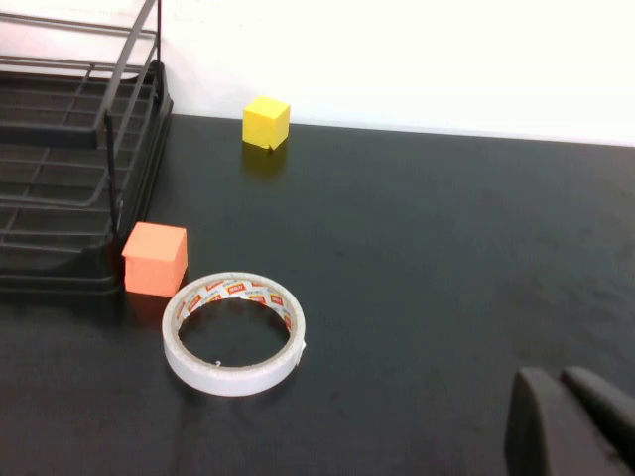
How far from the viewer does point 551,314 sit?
0.487m

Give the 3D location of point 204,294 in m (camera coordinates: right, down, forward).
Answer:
(-0.080, 0.031, 0.436)

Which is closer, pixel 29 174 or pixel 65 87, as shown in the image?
pixel 29 174

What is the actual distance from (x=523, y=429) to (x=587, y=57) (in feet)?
2.182

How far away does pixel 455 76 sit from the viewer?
2.209 feet

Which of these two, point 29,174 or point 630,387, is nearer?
point 630,387

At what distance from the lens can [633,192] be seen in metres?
0.650

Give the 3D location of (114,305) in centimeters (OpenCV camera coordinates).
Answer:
(-14.3, 3.9, 43.0)

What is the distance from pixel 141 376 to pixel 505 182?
419mm

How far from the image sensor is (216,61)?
0.644m

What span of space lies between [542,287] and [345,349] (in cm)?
19.3

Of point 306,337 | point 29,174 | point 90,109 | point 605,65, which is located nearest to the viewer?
point 306,337

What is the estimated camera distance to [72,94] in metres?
0.600

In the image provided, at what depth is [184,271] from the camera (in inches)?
18.05

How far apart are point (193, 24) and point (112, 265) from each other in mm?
308

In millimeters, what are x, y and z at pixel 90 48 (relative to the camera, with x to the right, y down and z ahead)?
(-237, -214, 640)

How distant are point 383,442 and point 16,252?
282mm

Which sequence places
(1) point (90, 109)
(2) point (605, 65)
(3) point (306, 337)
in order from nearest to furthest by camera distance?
(3) point (306, 337) < (1) point (90, 109) < (2) point (605, 65)

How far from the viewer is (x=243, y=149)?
1.984 ft

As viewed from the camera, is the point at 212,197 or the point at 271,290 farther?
the point at 212,197

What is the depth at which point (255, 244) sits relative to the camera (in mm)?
499

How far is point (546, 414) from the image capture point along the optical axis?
9.6 centimetres

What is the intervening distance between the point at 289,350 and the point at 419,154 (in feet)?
1.075
